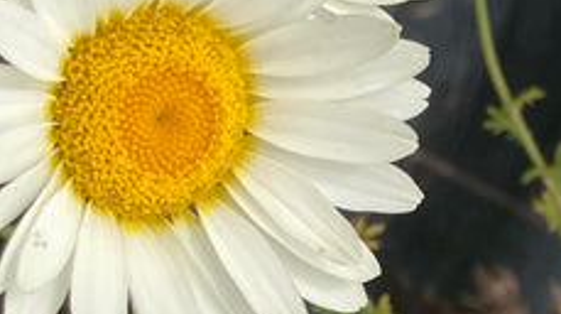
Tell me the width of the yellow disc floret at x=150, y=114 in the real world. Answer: 0.6 in
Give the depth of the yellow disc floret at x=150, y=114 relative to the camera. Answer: 6.9 in
